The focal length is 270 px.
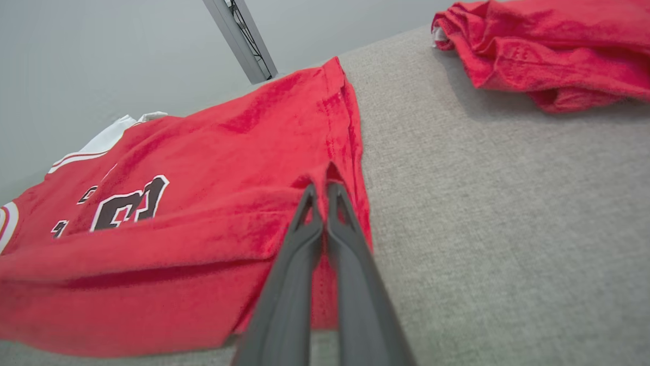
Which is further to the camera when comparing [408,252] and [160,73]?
[160,73]

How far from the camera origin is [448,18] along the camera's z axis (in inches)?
7.88

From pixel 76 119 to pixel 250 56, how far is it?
0.473 meters

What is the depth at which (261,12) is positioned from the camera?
21.09 inches

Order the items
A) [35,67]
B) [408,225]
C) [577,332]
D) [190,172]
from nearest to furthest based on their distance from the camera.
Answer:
[577,332] < [408,225] < [190,172] < [35,67]

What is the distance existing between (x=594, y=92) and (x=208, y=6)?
61.6 centimetres

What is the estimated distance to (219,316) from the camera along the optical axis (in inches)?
5.07

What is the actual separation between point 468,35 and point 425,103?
0.049 meters

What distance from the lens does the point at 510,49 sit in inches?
5.44

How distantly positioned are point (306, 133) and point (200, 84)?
1.773ft

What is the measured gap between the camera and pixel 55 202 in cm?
24.7

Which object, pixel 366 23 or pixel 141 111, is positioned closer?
pixel 366 23

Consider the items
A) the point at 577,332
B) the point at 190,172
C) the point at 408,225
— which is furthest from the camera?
the point at 190,172

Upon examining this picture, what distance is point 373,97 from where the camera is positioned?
217 millimetres

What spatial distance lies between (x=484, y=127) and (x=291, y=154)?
126 mm

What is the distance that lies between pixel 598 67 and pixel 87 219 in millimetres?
349

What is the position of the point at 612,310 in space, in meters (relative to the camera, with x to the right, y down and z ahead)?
(0.104, 0.046, 0.091)

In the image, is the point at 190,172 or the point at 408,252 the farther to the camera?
the point at 190,172

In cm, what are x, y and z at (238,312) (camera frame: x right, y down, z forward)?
(-4.0, 6.0, 12.6)

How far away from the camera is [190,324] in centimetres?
13.1

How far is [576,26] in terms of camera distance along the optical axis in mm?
131

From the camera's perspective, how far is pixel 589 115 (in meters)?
0.143

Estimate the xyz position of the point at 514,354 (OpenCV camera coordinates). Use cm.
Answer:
(6.8, 6.1, 9.3)
